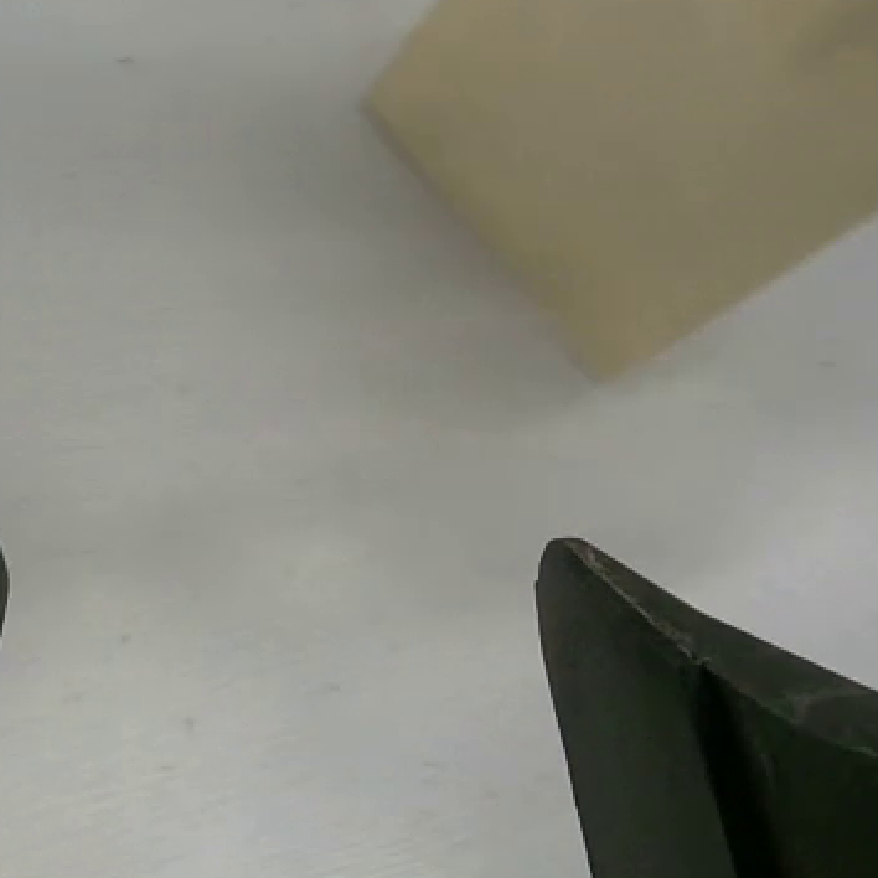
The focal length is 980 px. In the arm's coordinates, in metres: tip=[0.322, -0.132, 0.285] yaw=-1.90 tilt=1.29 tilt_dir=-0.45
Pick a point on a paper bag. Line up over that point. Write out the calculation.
Paper bag: at (698, 60)
Where the gripper would land: (43, 731)
Offset right in the image ≈ 0.206 m
Offset up in the image ≈ 0.245 m
Image right, in the arm's axes = (cos(yaw), sin(yaw)) = (cos(-1.90), sin(-1.90)) = (-0.323, -0.946)
Image up, in the arm's axes = (-sin(yaw), cos(yaw)) = (0.946, -0.323)
Move = offset right × image right + offset up × image up = 0.206 × (-0.323, -0.946) + 0.245 × (0.946, -0.323) = (0.165, -0.274) m
Target = tip + move = (0.322, -0.132) + (0.165, -0.274) = (0.487, -0.406) m
Distance to move = √(0.165² + (-0.274)²) = 0.320 m
Lined up to begin with (within 0.02 m)? 0.320 ≥ 0.02, so no
